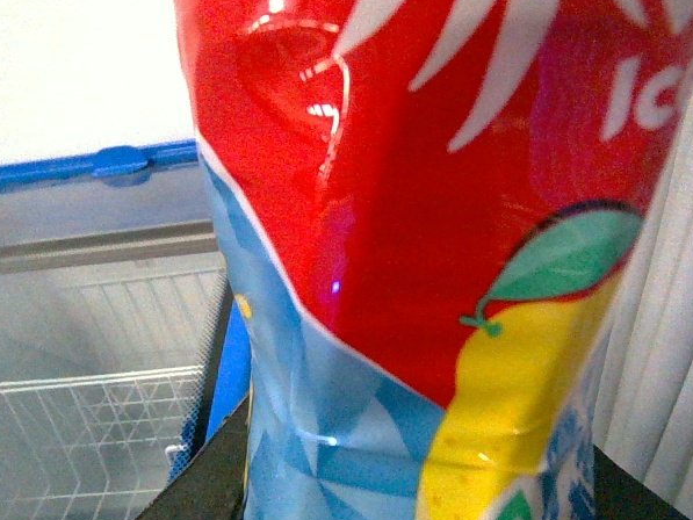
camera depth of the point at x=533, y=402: 6.1 centimetres
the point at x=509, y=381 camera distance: 6.0 centimetres
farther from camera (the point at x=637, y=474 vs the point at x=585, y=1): the point at x=637, y=474
